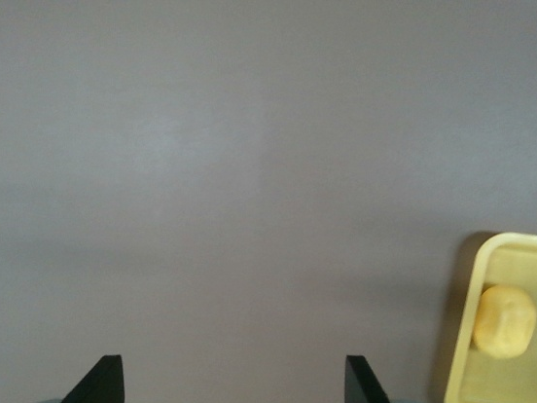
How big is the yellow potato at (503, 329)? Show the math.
Real span: about 8.9 cm
Edge pixels: (498, 357), (512, 286)
Apparent span = sqrt((512 - 498)^2 + (357 - 286)^2) = 72 px
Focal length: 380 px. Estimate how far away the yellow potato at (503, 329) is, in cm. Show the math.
Distance = focal length * real span / apparent span = 380 * 8.9 / 72 = 47.0 cm
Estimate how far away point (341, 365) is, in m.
0.523
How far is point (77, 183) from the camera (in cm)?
53.6
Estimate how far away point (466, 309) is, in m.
0.472
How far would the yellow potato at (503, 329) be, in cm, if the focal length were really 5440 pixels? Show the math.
Distance = focal length * real span / apparent span = 5440 * 8.9 / 72 = 672.4 cm
